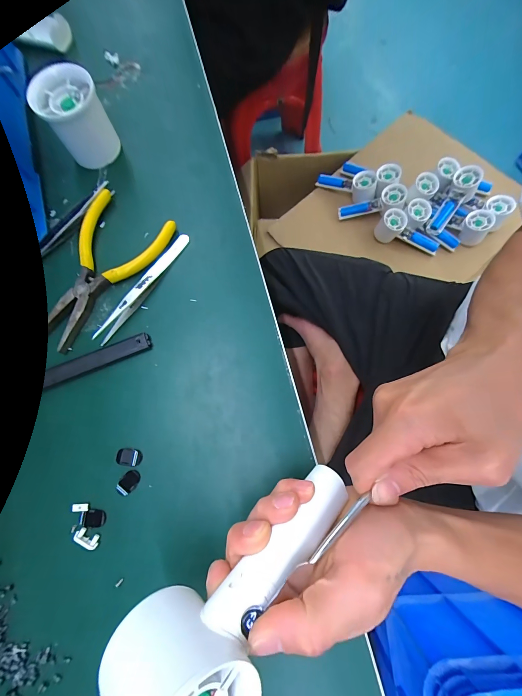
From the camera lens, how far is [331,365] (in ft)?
1.581

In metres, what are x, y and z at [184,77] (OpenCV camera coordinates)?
(-0.083, -0.288, 0.324)

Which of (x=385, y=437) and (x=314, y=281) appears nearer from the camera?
(x=385, y=437)

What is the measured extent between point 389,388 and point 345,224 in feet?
2.308

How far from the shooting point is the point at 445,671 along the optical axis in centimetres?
27.8

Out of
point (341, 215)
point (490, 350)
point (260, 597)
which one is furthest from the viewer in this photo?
point (341, 215)

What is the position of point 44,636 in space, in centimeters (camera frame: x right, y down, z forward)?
(-16.0, 21.3, 18.8)

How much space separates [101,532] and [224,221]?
0.289m

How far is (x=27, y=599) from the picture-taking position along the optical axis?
19.5 cm

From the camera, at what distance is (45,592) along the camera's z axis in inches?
7.70

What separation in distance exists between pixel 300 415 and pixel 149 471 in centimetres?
13.1

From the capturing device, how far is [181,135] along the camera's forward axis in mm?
309

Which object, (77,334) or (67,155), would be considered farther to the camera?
(67,155)

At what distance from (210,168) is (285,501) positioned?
31.1 cm

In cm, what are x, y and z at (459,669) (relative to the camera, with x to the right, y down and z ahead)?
(21.0, 34.3, 27.7)

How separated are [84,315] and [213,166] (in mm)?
194

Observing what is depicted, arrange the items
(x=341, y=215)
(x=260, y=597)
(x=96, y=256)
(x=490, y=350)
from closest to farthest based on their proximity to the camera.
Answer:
(x=260, y=597) → (x=490, y=350) → (x=96, y=256) → (x=341, y=215)

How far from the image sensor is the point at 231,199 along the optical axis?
0.285m

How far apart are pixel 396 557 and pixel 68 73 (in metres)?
0.437

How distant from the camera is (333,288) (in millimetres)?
512

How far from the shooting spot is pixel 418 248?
0.727 metres

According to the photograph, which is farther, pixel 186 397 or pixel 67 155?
pixel 67 155

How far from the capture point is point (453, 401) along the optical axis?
0.150 meters
